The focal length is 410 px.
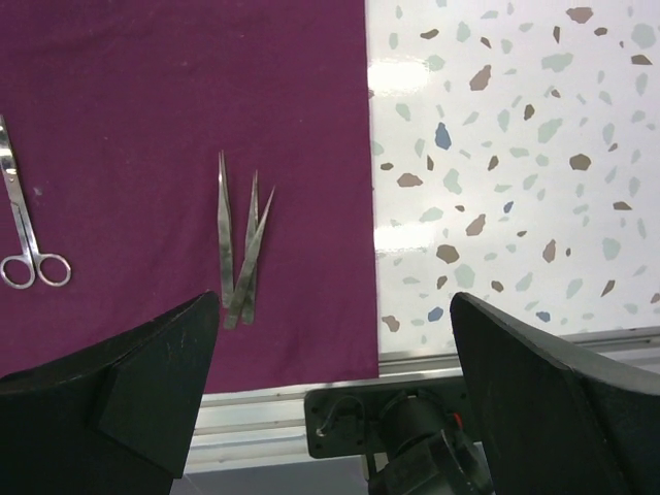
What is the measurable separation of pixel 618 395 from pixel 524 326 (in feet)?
0.155

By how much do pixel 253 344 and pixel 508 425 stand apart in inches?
11.34

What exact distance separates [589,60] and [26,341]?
522mm

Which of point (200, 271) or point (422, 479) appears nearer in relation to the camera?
point (422, 479)

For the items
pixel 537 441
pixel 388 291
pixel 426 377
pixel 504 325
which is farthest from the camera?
pixel 426 377

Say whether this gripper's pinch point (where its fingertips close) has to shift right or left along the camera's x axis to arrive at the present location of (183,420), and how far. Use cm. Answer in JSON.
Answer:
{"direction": "left", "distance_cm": 4.3}

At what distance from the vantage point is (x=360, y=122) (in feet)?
1.045

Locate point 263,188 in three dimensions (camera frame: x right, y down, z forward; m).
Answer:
(-0.060, -0.053, 0.325)

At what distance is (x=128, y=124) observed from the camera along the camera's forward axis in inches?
12.05

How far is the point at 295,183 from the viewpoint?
0.327m

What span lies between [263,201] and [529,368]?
0.879 feet

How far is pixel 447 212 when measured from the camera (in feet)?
1.132

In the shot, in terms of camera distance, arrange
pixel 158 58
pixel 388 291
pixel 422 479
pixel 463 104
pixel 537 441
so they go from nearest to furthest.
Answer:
pixel 537 441 → pixel 422 479 → pixel 158 58 → pixel 463 104 → pixel 388 291

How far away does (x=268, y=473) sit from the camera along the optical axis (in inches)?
15.64

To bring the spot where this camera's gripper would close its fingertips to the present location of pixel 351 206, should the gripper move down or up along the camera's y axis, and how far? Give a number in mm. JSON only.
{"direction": "up", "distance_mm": 57}

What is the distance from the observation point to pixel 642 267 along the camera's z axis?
14.63 inches

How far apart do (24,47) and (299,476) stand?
0.429m

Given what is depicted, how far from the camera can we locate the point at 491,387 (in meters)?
0.111

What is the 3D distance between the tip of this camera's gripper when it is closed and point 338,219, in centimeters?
19.3

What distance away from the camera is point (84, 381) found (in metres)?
0.071

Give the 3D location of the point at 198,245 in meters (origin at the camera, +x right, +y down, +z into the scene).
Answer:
(-0.115, -0.007, 0.333)

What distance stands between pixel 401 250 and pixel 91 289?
264 millimetres

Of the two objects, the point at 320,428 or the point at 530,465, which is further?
the point at 320,428

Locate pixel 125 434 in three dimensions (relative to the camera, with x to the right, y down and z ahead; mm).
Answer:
(-44, 38, 84)

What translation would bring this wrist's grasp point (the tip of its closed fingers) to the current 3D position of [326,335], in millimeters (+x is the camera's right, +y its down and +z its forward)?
(-9, 55, 213)

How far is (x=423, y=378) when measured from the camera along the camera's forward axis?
385 millimetres
